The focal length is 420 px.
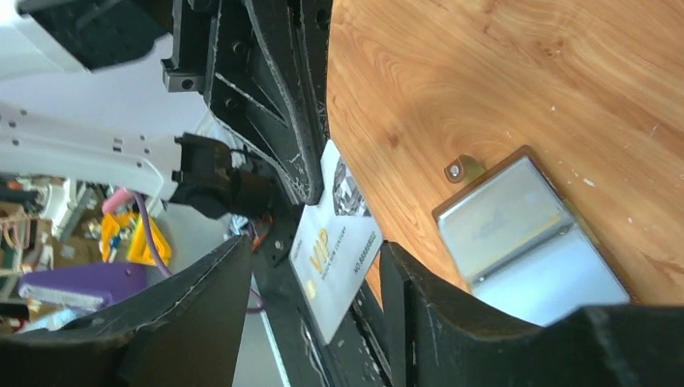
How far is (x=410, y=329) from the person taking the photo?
8.9 cm

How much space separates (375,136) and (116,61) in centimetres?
27.6

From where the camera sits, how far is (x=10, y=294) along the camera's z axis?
3803 mm

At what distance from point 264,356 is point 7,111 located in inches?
14.97

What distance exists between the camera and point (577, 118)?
0.33 m

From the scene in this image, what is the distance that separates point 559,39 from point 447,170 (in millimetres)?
144

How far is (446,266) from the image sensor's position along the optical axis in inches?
14.75

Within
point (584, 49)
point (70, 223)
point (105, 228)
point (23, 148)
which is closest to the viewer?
point (584, 49)

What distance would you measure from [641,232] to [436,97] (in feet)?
0.72

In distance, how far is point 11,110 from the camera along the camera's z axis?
38.5 cm

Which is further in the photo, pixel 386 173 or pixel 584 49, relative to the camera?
pixel 386 173

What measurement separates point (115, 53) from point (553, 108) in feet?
1.10

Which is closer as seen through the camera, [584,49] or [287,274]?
[584,49]

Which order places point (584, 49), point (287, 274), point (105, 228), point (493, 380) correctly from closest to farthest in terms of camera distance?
point (493, 380) < point (584, 49) < point (287, 274) < point (105, 228)

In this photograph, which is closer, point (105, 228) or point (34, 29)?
point (34, 29)

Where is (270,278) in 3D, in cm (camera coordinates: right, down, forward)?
(-9.4, 11.0, 53.9)

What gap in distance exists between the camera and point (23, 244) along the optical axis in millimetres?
3851

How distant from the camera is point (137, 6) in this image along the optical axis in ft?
0.80

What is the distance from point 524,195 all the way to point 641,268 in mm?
90

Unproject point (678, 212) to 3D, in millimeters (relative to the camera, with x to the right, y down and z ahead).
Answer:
(217, 12, 270)

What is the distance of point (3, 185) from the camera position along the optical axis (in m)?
1.19

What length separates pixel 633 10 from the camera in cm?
31.9

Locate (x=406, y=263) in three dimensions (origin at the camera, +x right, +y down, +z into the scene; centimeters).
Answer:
(1.8, 1.9, 11.5)
